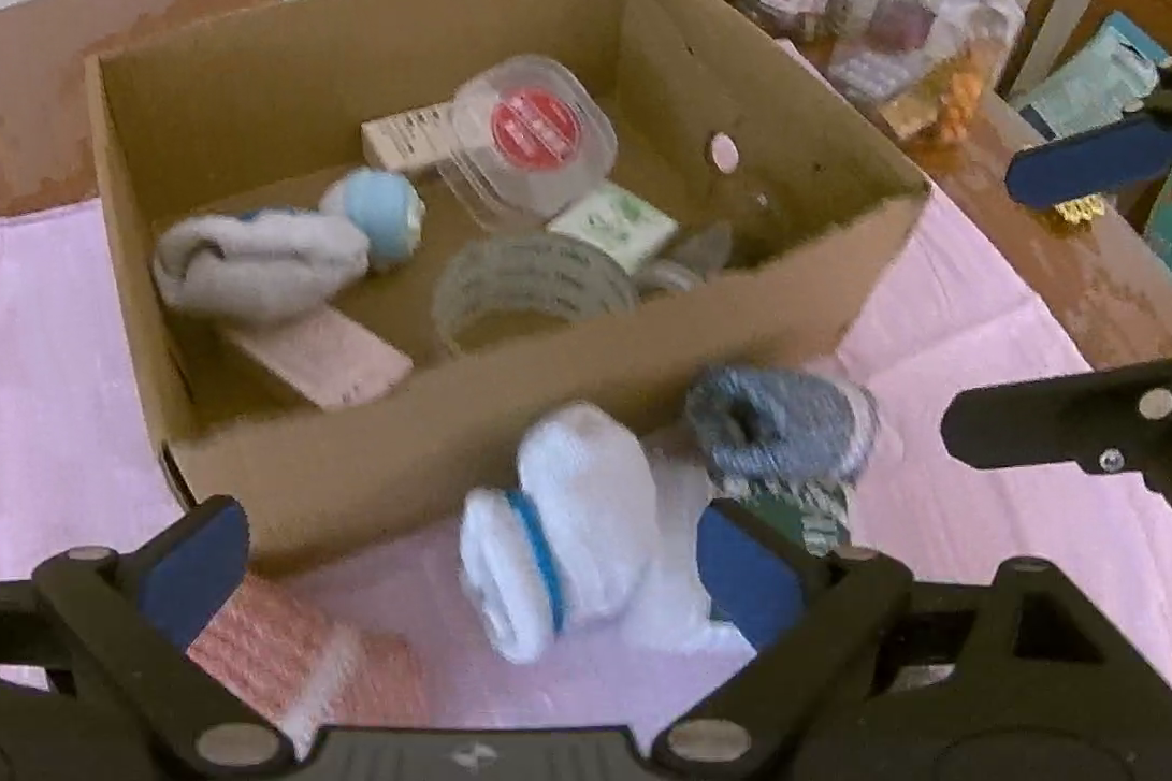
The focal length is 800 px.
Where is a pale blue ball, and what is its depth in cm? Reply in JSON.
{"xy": [381, 215], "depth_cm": 34.9}
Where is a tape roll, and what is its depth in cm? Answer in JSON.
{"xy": [537, 295], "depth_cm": 35.7}
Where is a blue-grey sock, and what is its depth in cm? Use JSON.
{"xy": [784, 424], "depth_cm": 25.6}
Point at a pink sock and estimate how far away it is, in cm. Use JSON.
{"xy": [312, 661], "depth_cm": 23.1}
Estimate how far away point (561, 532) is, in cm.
23.1
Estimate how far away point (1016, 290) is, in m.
0.388
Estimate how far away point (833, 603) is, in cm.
8.2
